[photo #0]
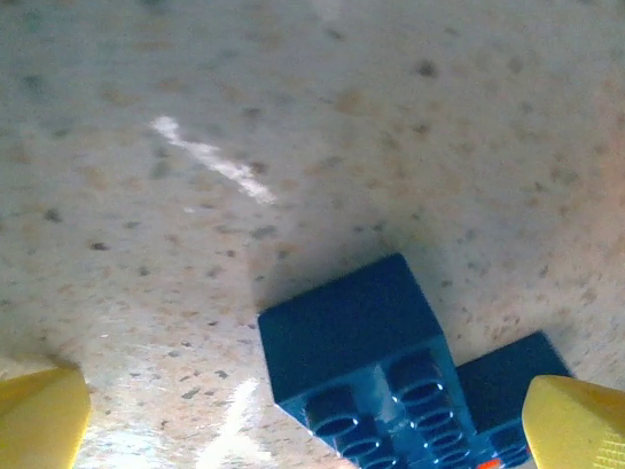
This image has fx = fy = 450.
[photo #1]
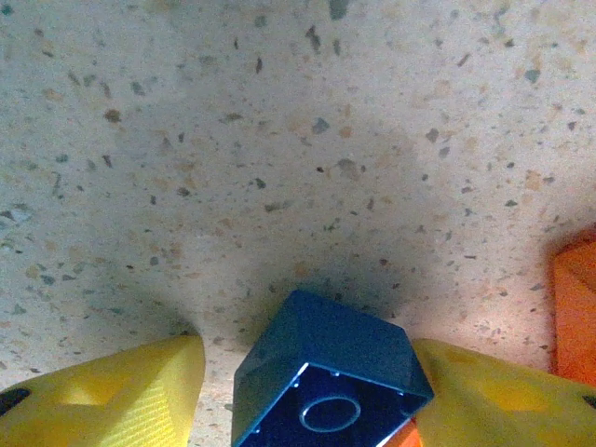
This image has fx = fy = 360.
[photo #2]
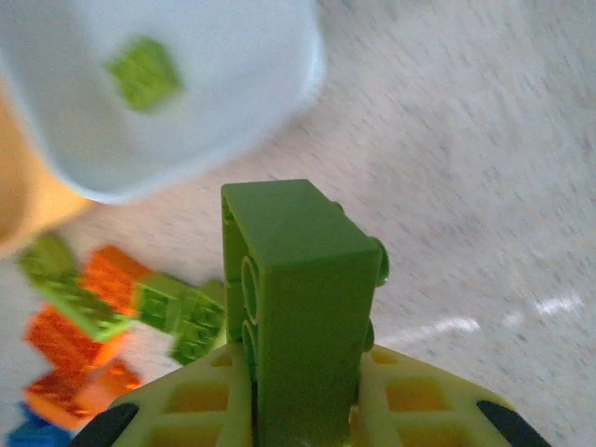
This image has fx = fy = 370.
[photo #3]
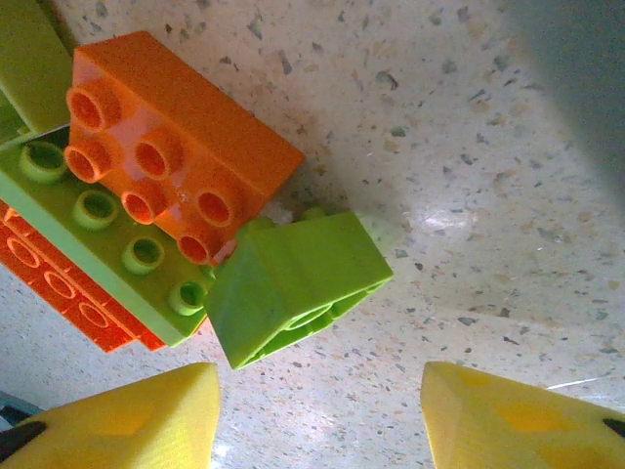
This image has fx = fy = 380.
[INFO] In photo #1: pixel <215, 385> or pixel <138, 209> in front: Pixel <138, 209>.
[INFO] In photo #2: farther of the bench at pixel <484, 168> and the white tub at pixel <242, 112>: The white tub.
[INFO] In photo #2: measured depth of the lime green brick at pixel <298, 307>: 62 mm.
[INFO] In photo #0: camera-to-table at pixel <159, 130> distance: 57 mm.
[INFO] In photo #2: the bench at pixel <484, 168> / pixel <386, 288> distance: 87 mm.
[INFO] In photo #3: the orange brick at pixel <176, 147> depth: 78 mm.
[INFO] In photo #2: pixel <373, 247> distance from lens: 63 mm.
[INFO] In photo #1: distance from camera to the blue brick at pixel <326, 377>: 77 mm.
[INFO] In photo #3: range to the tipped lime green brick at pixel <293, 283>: 73 mm.
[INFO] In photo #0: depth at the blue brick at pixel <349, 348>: 78 mm.
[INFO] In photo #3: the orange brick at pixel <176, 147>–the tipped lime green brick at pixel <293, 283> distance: 37 mm.
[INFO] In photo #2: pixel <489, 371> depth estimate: 215 mm.
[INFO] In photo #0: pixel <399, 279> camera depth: 84 mm.
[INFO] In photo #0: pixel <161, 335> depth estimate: 87 mm.
